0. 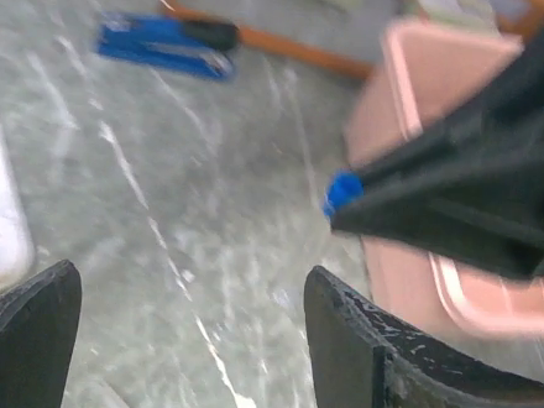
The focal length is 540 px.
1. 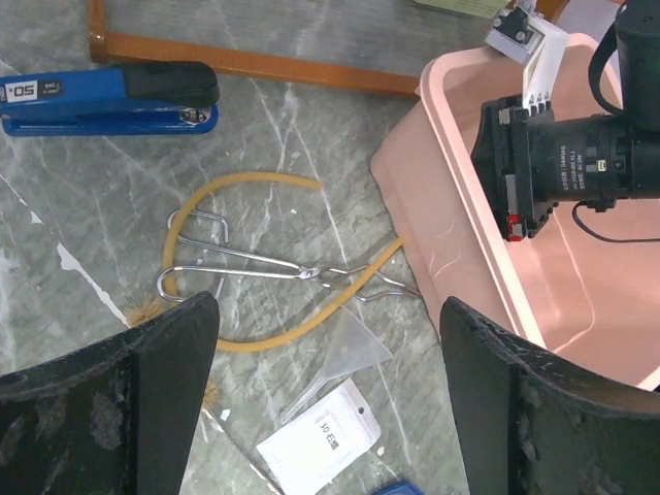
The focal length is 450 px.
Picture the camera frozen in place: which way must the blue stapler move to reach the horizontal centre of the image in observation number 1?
right
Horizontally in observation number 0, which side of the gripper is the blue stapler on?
left
